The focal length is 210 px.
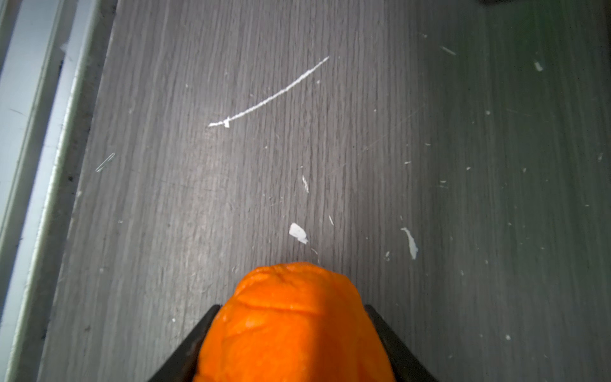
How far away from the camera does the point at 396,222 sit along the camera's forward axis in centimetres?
11.4

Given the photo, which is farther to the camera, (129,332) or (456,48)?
(456,48)

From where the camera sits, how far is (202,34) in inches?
4.96

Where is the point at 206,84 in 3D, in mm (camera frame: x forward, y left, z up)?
(121, 50, 57)

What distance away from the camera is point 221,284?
0.347ft

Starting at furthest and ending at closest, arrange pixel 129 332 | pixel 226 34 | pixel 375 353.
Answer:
pixel 226 34, pixel 129 332, pixel 375 353

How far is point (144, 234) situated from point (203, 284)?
0.039m

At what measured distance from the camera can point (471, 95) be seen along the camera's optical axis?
127 mm

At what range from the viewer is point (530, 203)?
11.8cm

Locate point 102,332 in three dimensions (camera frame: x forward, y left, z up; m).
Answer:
(0.101, 0.091, -0.062)

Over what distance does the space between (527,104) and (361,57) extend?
0.336 ft

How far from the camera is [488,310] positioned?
0.109 m

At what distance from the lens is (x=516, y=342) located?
0.353 feet

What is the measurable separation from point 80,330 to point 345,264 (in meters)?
0.130

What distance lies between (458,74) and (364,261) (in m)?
0.119

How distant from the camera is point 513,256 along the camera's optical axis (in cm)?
11.4

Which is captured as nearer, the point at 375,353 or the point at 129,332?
the point at 375,353

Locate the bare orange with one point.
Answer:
(295, 327)
